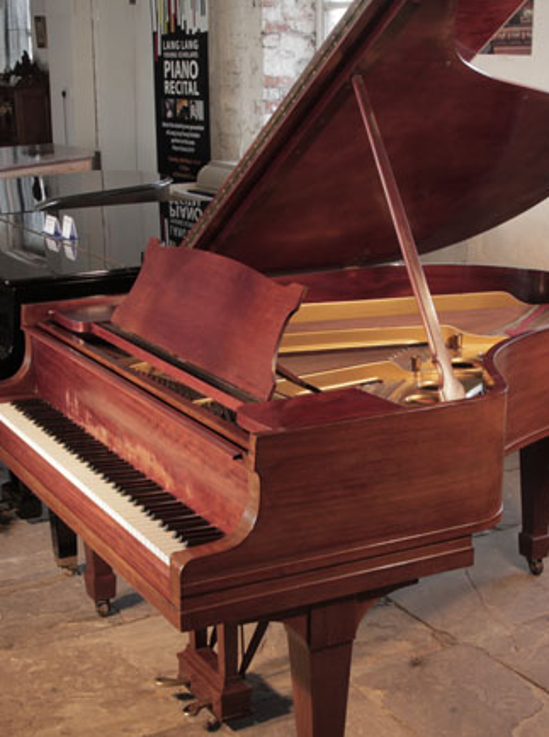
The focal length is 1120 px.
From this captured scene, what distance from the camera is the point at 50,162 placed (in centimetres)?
729

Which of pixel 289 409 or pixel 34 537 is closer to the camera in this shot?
pixel 289 409

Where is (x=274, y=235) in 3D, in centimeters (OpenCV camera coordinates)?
(0, -38, 322)

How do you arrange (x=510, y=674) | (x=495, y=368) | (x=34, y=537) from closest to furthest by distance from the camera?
(x=495, y=368) → (x=510, y=674) → (x=34, y=537)

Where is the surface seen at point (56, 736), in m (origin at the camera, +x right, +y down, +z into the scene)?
(-0.53, 0.89, 2.71)

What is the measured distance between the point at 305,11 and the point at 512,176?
178 inches

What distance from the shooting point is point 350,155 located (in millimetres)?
2918

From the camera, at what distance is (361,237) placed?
3453 mm

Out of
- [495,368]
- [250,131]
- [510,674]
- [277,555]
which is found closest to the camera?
[277,555]

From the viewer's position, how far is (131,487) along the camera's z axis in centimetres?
234

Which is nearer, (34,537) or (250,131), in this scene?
(34,537)

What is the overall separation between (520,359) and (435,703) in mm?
905

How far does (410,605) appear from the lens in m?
3.39

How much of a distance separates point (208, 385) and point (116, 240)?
1925mm

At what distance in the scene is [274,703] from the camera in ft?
9.31

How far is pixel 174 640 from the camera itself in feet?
10.4

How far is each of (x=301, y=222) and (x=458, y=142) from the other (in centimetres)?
49

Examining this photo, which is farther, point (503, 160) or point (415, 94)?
point (503, 160)

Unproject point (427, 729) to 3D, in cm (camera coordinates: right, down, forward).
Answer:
(38, 89, 273)

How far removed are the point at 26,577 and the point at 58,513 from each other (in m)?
1.12

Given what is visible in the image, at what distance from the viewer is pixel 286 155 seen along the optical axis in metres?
2.74

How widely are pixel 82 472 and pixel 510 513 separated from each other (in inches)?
82.5

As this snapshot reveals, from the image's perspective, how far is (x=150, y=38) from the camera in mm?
8821
